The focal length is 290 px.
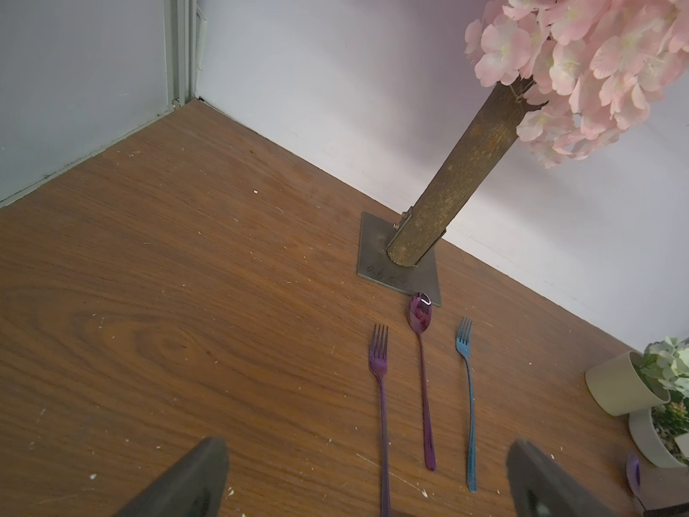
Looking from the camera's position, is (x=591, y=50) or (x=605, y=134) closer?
(x=591, y=50)

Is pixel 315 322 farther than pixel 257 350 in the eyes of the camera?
Yes

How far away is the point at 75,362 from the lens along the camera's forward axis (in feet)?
0.810

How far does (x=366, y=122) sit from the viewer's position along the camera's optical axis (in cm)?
52.6

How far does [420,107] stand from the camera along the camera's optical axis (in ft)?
1.619

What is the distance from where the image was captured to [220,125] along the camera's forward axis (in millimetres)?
550

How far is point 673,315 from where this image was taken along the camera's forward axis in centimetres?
62.1

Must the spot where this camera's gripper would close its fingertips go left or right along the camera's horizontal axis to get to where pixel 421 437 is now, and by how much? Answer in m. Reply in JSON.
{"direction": "right", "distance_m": 0.083}

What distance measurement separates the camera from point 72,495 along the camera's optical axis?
196mm

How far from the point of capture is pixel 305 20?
46.4 centimetres

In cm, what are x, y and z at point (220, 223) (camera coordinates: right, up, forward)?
(-16.4, 4.1, 40.5)

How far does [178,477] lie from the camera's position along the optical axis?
73mm

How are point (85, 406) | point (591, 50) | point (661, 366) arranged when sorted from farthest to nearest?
point (661, 366) > point (85, 406) > point (591, 50)

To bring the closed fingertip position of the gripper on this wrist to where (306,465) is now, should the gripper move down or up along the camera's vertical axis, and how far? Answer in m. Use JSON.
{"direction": "down", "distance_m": 0.120}

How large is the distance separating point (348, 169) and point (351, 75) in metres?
0.147

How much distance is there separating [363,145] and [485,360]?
1.340ft

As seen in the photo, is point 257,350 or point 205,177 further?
point 205,177

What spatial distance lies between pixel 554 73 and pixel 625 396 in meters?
0.533

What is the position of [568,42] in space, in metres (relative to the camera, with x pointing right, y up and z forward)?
(0.156, 0.140, 0.203)

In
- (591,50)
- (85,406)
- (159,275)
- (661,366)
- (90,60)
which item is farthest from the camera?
(661,366)

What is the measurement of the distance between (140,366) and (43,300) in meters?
0.098

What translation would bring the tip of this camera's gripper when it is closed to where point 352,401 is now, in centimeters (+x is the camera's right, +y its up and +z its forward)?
(0.3, -9.2, 22.3)

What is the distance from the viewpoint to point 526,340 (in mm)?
520

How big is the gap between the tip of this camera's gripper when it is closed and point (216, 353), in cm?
24.4

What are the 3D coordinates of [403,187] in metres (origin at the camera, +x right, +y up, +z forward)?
(0.118, 0.128, 0.577)

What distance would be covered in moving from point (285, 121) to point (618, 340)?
3.051ft

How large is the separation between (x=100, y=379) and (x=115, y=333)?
40 mm
